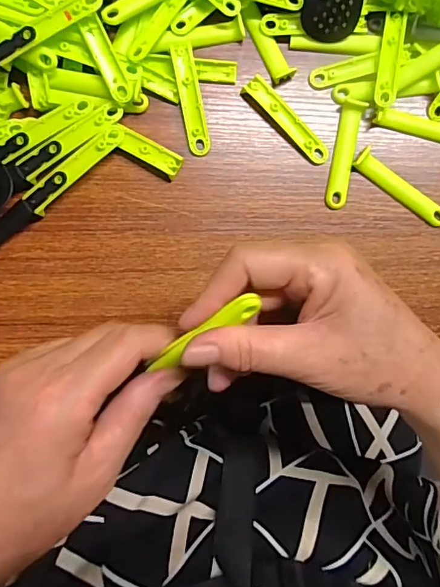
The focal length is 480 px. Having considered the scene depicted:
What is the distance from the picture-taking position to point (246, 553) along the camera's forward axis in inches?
12.85

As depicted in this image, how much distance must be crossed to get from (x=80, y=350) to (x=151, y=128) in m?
0.155

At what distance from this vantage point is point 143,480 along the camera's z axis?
376 millimetres

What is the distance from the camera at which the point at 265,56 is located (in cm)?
31.5

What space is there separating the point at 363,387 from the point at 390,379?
0.045 feet

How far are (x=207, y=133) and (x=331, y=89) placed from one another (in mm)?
96

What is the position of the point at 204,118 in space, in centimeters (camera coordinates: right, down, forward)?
(-1.1, -12.1, 31.3)

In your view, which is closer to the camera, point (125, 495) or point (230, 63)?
point (230, 63)

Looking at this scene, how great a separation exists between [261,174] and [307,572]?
0.258 m

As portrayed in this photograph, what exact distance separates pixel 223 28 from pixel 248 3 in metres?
0.025

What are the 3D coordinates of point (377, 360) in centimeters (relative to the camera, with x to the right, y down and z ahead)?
(7.6, 3.0, 23.6)

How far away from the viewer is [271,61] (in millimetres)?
315

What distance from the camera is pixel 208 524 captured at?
345mm

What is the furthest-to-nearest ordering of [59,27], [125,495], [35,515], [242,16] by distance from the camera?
[125,495] > [242,16] > [59,27] > [35,515]

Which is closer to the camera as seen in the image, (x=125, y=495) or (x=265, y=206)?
(x=265, y=206)

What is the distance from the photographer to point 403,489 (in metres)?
0.444

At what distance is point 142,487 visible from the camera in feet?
1.223

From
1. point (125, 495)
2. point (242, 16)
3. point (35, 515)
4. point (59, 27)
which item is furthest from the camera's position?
point (125, 495)

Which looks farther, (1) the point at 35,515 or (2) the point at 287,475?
(2) the point at 287,475

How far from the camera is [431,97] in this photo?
1.052ft

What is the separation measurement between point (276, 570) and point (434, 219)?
248mm

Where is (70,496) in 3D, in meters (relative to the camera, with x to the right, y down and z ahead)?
(-0.068, 0.090, 0.243)

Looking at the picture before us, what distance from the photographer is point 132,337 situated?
25.3 cm
